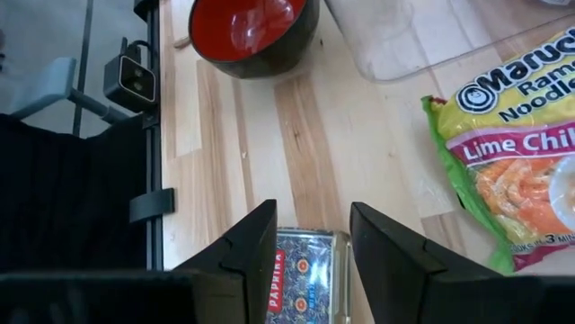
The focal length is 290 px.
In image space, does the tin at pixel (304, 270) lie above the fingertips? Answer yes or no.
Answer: no
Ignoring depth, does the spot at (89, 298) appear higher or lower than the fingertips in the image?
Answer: lower
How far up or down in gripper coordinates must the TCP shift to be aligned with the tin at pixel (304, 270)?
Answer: 7.1 centimeters down
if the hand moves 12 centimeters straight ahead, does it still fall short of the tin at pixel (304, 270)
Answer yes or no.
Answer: no
